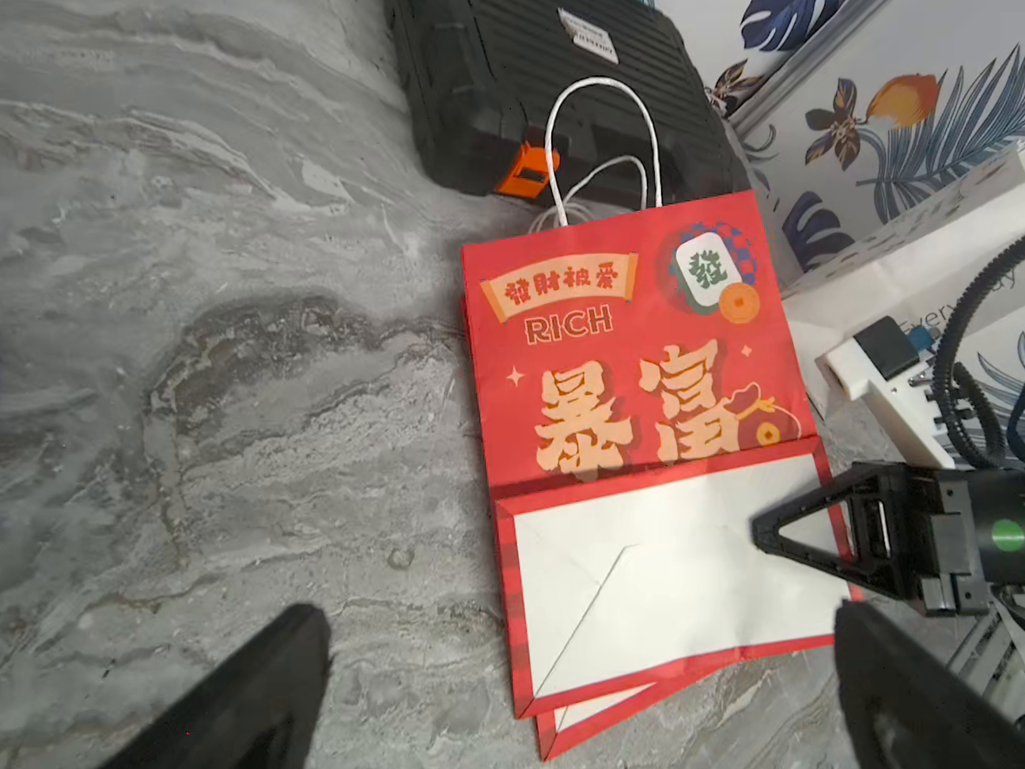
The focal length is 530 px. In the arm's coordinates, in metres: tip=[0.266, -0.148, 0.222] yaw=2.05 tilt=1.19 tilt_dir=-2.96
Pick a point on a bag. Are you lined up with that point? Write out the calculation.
Bag: at (625, 380)
Going straight down, the gripper lands at: (306, 698)
Offset right in the image ≈ 0.132 m
Offset up in the image ≈ 0.163 m
Image right, in the arm's axes = (cos(yaw), sin(yaw)) = (cos(2.05), sin(2.05)) = (-0.461, 0.887)
Image up, in the arm's axes = (-sin(yaw), cos(yaw)) = (-0.887, -0.461)
Move = offset right × image right + offset up × image up = 0.132 × (-0.461, 0.887) + 0.163 × (-0.887, -0.461) = (-0.205, 0.042) m
Goal = tip + move = (0.266, -0.148) + (-0.205, 0.042) = (0.061, -0.106) m
Distance to move = √((-0.205)² + 0.042²) = 0.209 m
Lined up (within 0.02 m)? 0.209 ≥ 0.02, so no
